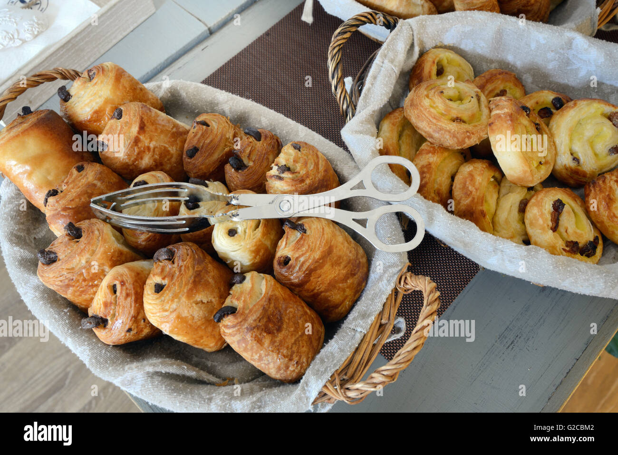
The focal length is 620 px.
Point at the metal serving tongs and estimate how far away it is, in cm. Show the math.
Position in the image: (265, 205)
Edges: (92, 208), (411, 208)
Apparent span = 411 - 92 = 319 px
True span ~ 21.2 cm
Depth = focal length * true span / apparent span = 620 * 21.2 / 319 = 41.2 cm
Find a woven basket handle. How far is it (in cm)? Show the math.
Position in the image: (371, 348)
Edges: (332, 402), (432, 281)
Apparent span = sqrt((432 - 332)**2 + (402 - 281)**2) = 157 px
True span ~ 9.8 cm
Depth = focal length * true span / apparent span = 620 * 9.8 / 157 = 38.7 cm
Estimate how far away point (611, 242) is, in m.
0.47
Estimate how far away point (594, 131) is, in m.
0.47
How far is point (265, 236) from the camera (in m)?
0.42
